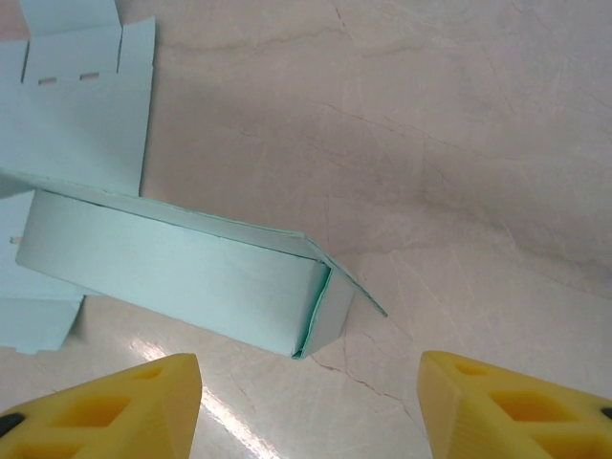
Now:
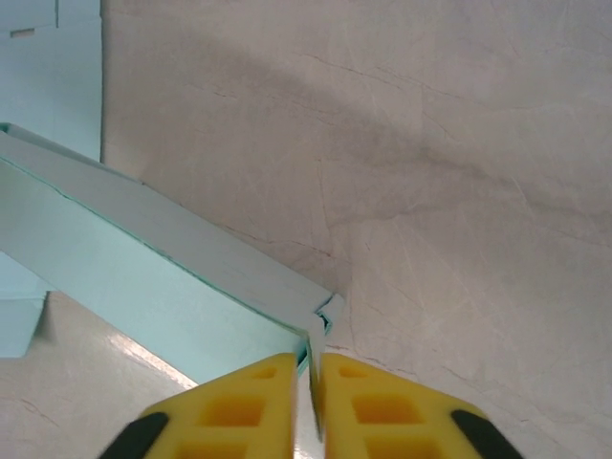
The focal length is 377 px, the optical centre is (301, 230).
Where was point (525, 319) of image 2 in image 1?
[509, 357]
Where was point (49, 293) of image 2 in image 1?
[85, 296]
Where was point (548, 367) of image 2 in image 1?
hidden
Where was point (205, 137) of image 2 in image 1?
[229, 170]
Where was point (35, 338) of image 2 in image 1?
[70, 335]
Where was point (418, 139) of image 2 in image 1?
[417, 182]
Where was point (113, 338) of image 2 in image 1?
[134, 342]
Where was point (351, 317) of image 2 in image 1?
[345, 341]
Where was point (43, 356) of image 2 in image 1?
[74, 352]
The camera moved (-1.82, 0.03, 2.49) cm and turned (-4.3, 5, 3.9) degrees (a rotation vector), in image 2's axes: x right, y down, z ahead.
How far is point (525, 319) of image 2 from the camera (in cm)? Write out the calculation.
Match in image 1: (509, 357)
Lens distortion: small
Corrected for the turn = (509, 357) rotated by (4.3, -5, -3.9) degrees = (471, 309)
Shift in x = 471 - 525 = -54 px
Pixels from centre = 471 - 301 = 170 px
Depth = (focal length * move right - pixels from centre * move ahead) / shift = (377 * (-1.82) - 170 * 2.49) / (-54) = (-686.14 - 423.3) / (-54) = -1109.44 / (-54) = 20.5 cm
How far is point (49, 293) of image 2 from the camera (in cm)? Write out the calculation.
Match in image 1: (85, 296)
Lens distortion: small
Corrected for the turn = (85, 296) rotated by (4.3, -5, -3.9) degrees = (46, 286)
Shift in y = 286 - 293 = -7 px, too small to triangulate
Estimated depth ≈ 25.0 cm
